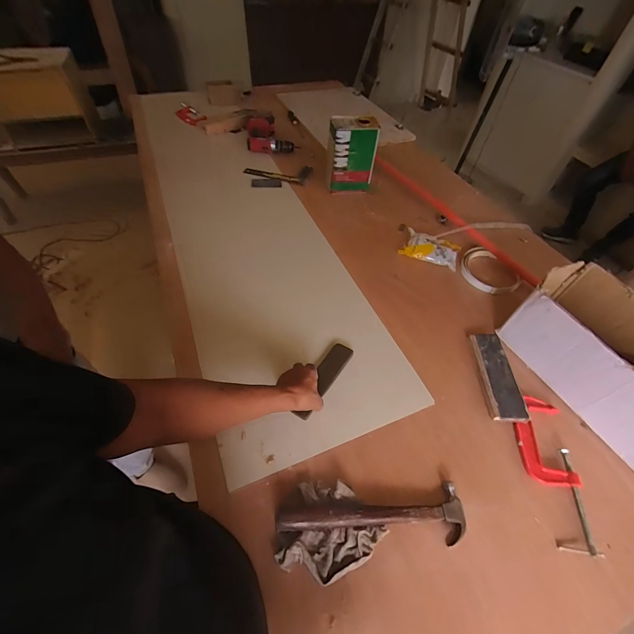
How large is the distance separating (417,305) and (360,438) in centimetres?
40.3

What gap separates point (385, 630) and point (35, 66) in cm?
276.6

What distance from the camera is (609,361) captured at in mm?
591

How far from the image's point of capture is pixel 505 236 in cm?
105.1

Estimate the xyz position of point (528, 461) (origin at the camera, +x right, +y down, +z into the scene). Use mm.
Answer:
(417, 284, 624)

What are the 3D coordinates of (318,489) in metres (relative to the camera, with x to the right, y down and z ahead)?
(0.002, 0.310, 0.570)

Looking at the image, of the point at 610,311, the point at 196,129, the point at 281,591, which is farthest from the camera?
the point at 196,129

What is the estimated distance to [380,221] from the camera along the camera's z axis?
1099mm

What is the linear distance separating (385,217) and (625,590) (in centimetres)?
101.9

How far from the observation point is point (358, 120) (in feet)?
3.393

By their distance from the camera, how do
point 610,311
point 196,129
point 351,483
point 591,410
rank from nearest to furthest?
point 351,483
point 591,410
point 610,311
point 196,129

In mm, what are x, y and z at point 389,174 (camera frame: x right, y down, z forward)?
(266, -522, 1165)

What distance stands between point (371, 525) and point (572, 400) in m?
0.517

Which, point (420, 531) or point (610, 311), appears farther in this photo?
point (610, 311)

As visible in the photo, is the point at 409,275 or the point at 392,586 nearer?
the point at 392,586

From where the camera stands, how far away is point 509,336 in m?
0.790

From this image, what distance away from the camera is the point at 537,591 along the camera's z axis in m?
0.506

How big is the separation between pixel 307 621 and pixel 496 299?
0.826 meters

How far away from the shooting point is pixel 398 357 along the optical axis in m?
0.739

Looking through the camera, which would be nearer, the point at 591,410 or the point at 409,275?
the point at 591,410

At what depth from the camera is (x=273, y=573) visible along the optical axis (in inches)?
19.78

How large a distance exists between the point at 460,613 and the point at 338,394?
40.5 centimetres

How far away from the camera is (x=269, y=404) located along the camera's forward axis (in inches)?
20.55
